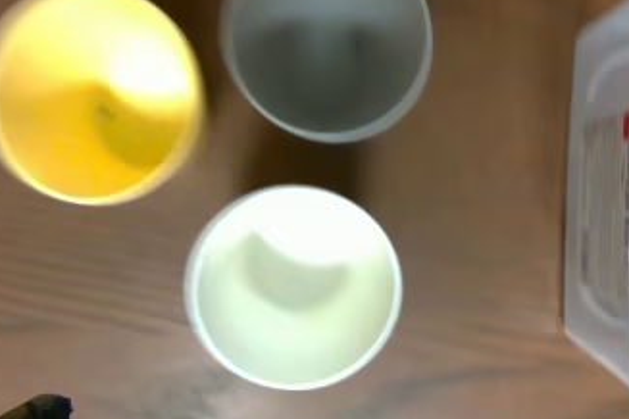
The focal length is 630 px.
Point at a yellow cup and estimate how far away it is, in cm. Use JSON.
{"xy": [89, 77], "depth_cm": 28.3}
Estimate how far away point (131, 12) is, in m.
0.23
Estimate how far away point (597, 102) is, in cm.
29.0
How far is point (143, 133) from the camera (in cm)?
30.2
